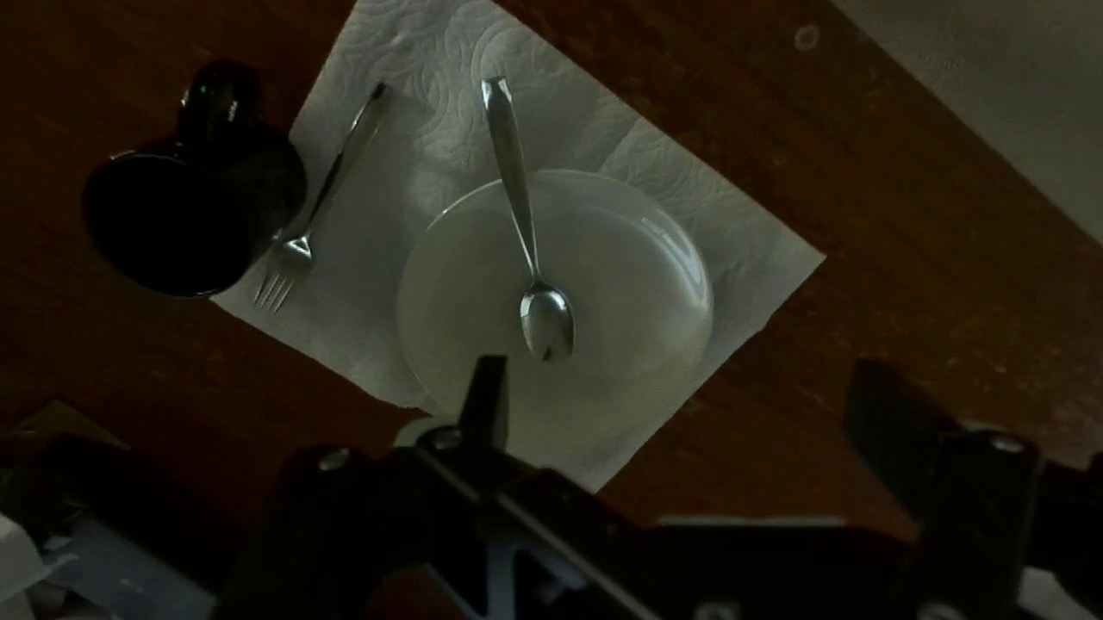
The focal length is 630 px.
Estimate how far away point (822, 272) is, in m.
0.46
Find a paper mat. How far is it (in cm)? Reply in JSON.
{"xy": [585, 120], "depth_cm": 40.0}
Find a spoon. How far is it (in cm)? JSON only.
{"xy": [522, 216], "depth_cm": 39.9}
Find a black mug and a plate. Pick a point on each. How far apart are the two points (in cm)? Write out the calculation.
Black mug: pixel (233, 189), depth ≈ 32.0 cm
Plate: pixel (628, 275), depth ≈ 43.3 cm
Gap in the image plane ≈ 21.6 cm
Depth gap = 43.3 - 32.0 = 11.3 cm
Straight-line distance = √(gap in the image plane² + depth gap²) = √(21.6² + 11.3²) = 24.4 cm
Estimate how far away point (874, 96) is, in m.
0.40
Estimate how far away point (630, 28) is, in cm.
37.7
